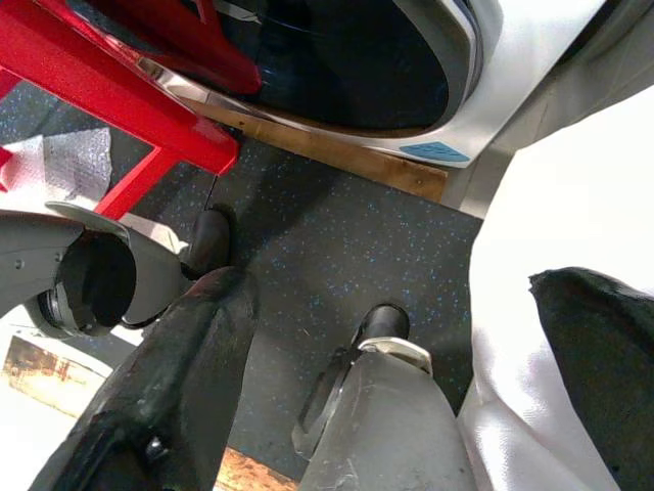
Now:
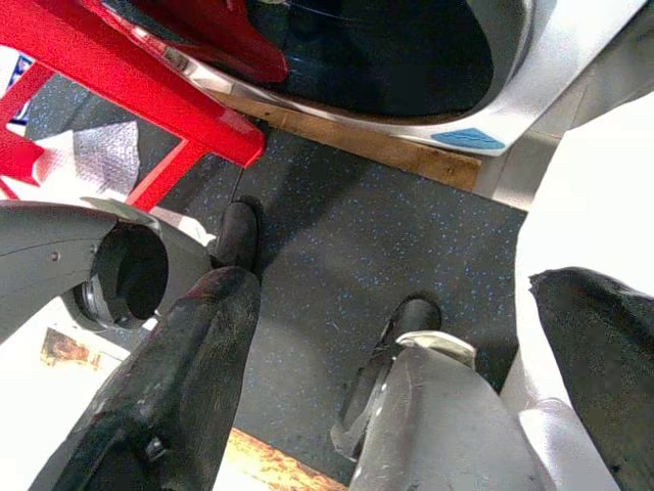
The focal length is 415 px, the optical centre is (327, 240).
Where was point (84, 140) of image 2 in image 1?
[54, 145]
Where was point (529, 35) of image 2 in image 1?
[479, 61]
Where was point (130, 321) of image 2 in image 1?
[95, 329]
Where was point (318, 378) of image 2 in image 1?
[289, 385]
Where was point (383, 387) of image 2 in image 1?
[340, 390]
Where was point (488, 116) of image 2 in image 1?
[451, 131]
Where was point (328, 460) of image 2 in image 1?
[297, 466]
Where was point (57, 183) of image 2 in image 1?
[25, 189]
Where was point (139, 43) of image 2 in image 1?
[111, 52]
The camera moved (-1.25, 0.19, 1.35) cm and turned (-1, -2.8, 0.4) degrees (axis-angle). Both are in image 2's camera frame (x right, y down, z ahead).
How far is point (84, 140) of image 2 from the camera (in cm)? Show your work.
Same point in image 1: (54, 145)
Lens distortion: small
Corrected for the turn = (54, 145) rotated by (1, 2.8, -0.4) degrees = (80, 142)
Parallax in x = 80 - 84 = -4 px, too small to triangulate
Depth: about 77.3 cm
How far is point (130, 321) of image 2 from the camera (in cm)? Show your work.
Same point in image 1: (95, 329)
Lens distortion: small
Corrected for the turn = (95, 329) rotated by (1, 2.8, -0.4) degrees = (122, 321)
Parallax in x = 122 - 130 = -8 px, too small to triangulate
Depth: about 30.8 cm
